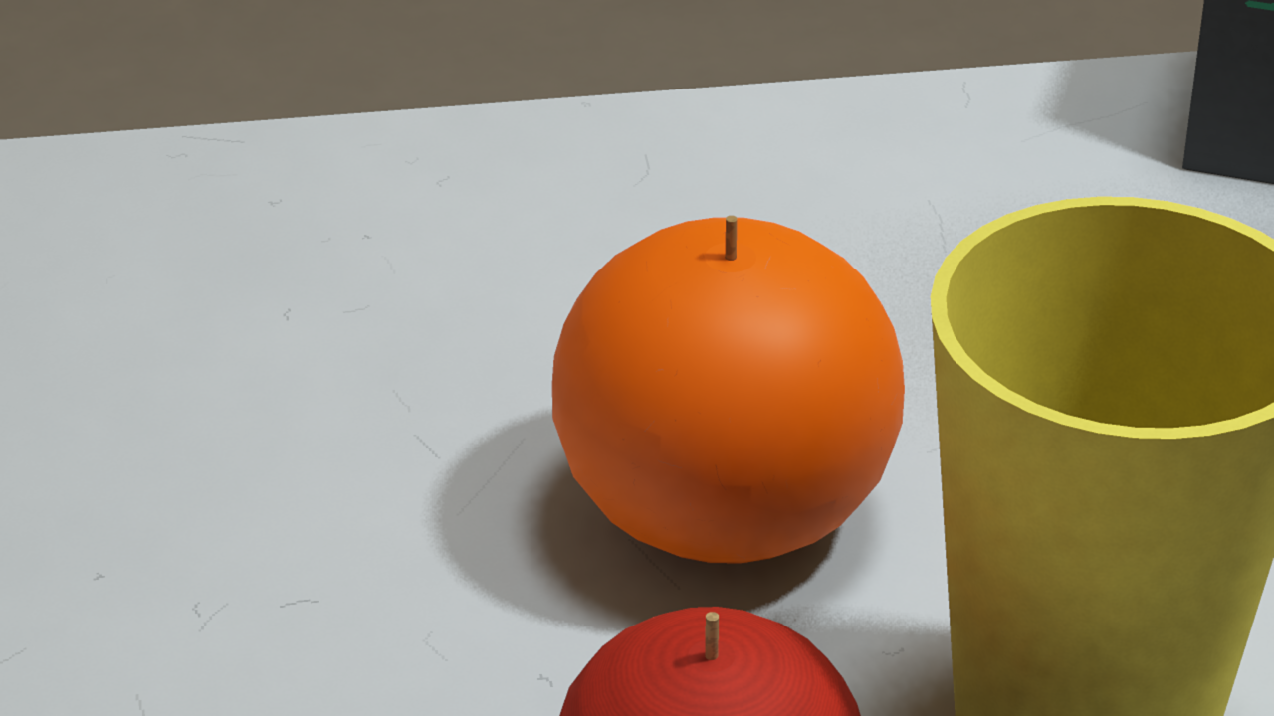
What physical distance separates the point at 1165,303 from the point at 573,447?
134 millimetres

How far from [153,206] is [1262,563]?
33.7 centimetres

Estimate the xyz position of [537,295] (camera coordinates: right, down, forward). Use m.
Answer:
(-0.025, -0.016, 0.769)

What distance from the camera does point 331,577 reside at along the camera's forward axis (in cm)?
68.4

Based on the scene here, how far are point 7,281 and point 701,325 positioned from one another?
21.7 centimetres

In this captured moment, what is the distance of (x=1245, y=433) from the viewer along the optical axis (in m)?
0.551

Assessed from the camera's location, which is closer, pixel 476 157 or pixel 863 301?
pixel 863 301

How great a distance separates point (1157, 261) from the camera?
61.1 cm

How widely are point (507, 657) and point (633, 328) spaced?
7.8cm

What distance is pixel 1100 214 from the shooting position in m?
0.608

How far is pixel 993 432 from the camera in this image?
564mm

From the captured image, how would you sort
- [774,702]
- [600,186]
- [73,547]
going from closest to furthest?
[774,702], [73,547], [600,186]

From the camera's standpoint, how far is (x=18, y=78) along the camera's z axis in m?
2.305

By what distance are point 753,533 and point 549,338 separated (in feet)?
0.387

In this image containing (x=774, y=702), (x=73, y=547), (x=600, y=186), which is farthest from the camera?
(x=600, y=186)

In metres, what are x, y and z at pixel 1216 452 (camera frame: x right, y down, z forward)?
(0.105, 0.017, 0.552)

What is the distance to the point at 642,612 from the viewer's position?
674mm

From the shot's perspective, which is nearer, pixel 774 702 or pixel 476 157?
pixel 774 702

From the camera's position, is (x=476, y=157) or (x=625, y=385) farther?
(x=476, y=157)

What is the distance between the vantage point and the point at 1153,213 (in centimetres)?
60.6

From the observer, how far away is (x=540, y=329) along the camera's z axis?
0.758 m

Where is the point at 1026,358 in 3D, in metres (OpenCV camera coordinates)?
(0.080, 0.000, 0.621)

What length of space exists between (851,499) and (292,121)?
0.791ft
